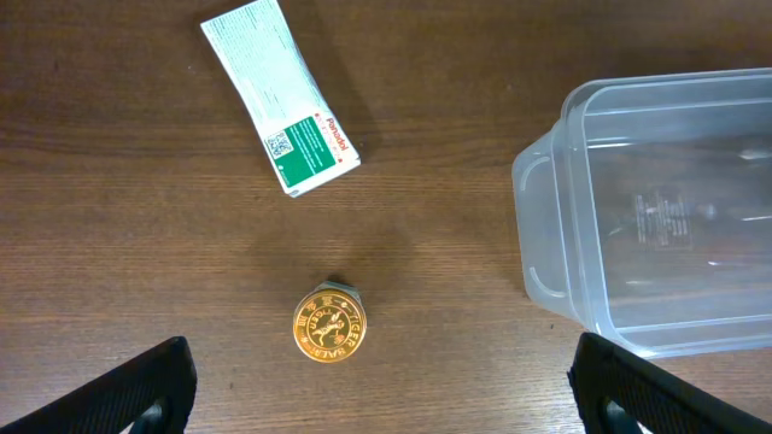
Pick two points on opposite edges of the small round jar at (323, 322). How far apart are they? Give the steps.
Real size ≈ 3.8 cm
Edge pixels: (293, 322), (366, 322)
Apparent size = 366 − 293 = 73 px
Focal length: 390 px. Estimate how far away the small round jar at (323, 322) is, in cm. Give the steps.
Depth = focal length × real size ÷ apparent size = 390 × 3.8 ÷ 73 = 20.3 cm
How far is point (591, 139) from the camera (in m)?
0.28
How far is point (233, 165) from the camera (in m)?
0.27
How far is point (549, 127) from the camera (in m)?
0.29
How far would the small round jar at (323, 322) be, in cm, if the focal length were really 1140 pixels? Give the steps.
Depth = focal length × real size ÷ apparent size = 1140 × 3.8 ÷ 73 = 59.3 cm
